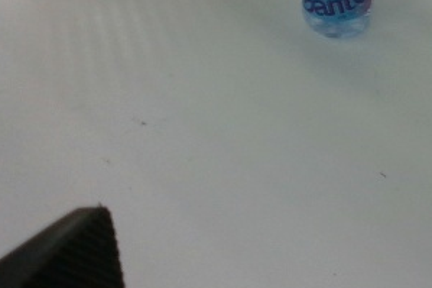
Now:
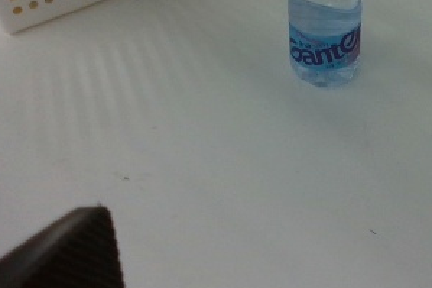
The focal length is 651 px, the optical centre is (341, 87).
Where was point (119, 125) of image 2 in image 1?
[136, 73]
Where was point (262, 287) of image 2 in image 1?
[275, 225]
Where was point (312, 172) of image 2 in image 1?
[324, 120]
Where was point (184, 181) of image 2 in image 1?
[200, 126]
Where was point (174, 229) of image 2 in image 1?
[190, 170]
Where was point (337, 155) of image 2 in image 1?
[348, 103]
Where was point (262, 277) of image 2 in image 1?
[275, 216]
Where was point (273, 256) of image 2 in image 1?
[286, 197]
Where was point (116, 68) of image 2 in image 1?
[132, 19]
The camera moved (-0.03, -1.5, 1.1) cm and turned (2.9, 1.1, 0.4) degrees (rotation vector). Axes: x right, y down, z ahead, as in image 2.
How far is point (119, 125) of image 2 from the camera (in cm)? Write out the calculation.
In image 1: (136, 73)
Lens distortion: small
With the camera's turn undone = (136, 73) rotated by (-2.9, -1.1, -0.4) degrees = (122, 107)
Disparity in y = 107 - 125 = -18 px
Pixels from centre = 107 - 87 = 20 px
Depth = (focal length * move down - pixels from centre * move ahead) / disparity = (651 * (-1.5) - 20 * 1.1) / (-18) = (-976.5 - 22) / (-18) = -998.5 / (-18) = 55.5 cm
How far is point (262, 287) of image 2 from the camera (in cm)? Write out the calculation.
In image 1: (275, 225)
Lens distortion: small
With the camera's turn undone = (275, 225) rotated by (-2.9, -1.1, -0.4) degrees = (263, 261)
Disparity in y = 261 - 287 = -26 px
Pixels from centre = 261 - 87 = 174 px
Depth = (focal length * move down - pixels from centre * move ahead) / disparity = (651 * (-1.5) - 174 * 1.1) / (-26) = (-976.5 - 191.4) / (-26) = -1167.9 / (-26) = 44.9 cm
